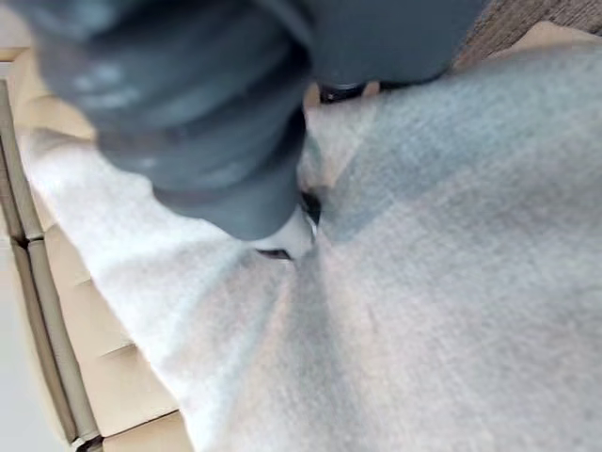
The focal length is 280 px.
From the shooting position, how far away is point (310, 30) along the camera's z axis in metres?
0.06

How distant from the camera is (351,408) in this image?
10.4 cm

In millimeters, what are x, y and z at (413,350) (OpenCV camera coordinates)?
(43, 41, 101)

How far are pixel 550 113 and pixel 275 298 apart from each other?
12.6 centimetres

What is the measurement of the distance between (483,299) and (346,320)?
48 mm

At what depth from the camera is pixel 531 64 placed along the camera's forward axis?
10.3 centimetres

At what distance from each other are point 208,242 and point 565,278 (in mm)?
118

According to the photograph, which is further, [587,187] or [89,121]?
[587,187]

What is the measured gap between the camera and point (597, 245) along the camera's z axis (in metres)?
0.09

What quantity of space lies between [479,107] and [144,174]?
0.373ft

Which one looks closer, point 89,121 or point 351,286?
point 89,121

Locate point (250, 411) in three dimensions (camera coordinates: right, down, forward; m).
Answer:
(-0.017, 0.068, 0.111)

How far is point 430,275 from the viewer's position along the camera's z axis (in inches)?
4.09

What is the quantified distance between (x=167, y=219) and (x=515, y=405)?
123 mm

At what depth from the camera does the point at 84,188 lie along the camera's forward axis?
0.10 meters

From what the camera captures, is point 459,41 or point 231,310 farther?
point 231,310

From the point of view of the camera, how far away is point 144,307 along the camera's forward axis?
0.346 ft

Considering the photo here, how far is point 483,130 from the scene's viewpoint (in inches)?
4.06

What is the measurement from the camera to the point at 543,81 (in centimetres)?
10.2

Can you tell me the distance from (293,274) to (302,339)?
0.03m

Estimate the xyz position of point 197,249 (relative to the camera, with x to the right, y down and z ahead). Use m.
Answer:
(-0.035, 0.004, 0.102)
